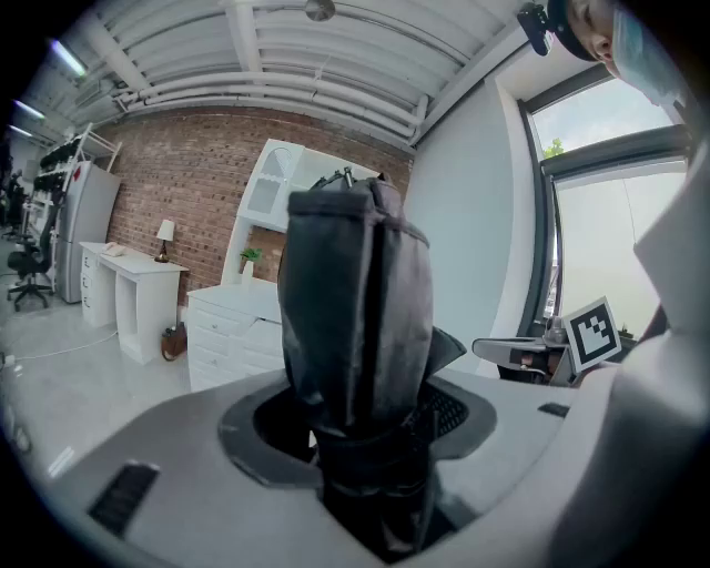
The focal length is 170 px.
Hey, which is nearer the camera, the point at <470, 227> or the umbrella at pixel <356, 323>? The umbrella at pixel <356, 323>
